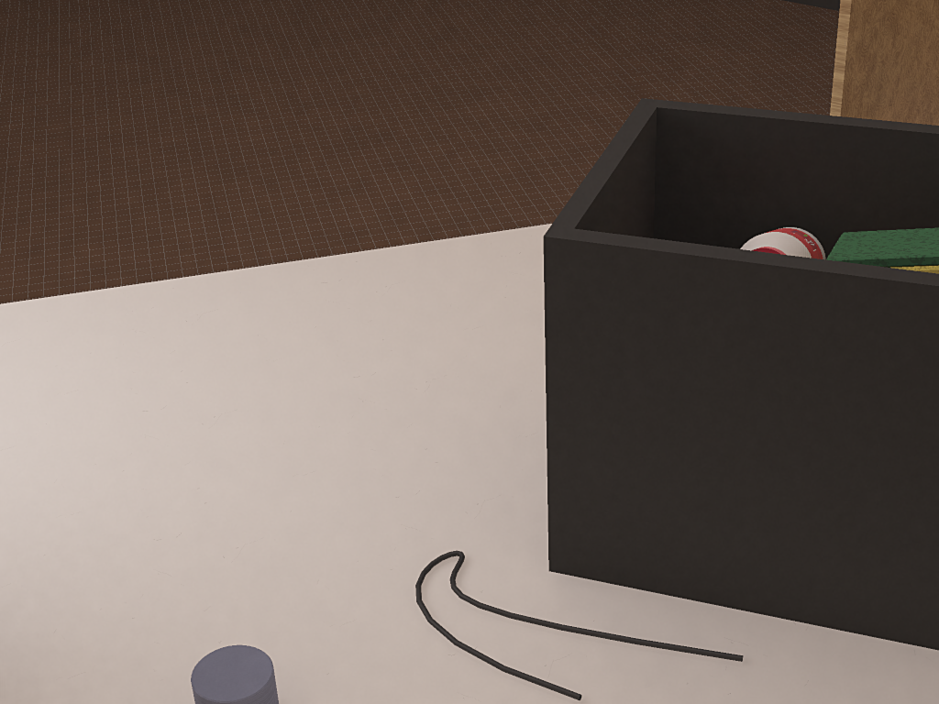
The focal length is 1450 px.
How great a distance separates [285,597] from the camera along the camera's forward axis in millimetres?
843

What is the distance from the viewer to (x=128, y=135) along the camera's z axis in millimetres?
3205

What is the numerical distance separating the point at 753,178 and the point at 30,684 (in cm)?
51.3

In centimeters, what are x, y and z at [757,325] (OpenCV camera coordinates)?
(14.4, -1.3, 72.3)

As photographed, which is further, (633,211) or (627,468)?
(633,211)

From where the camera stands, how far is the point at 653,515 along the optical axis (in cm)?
80.5

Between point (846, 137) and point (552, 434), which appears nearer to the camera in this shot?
point (552, 434)

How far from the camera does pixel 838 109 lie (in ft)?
3.320

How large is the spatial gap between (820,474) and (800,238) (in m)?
0.144

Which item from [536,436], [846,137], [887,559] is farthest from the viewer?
[536,436]

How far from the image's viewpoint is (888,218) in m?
0.869

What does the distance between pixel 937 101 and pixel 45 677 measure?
2.663ft

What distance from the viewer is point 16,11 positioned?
402.8 centimetres

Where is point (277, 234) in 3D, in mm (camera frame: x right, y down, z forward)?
(-365, -224, 2745)

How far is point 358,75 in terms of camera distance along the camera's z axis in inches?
136.71

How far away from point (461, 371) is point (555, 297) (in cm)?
30.1

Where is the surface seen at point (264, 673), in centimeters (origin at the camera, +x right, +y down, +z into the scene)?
(-10.5, 16.4, 73.9)

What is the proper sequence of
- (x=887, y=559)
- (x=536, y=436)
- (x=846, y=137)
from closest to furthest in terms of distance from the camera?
(x=887, y=559), (x=846, y=137), (x=536, y=436)

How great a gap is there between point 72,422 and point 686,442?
1.514ft

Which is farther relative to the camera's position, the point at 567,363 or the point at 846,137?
the point at 846,137

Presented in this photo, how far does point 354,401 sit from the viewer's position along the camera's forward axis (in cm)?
102.1

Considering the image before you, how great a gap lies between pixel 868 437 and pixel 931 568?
0.085m

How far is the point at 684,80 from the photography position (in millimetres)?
3356
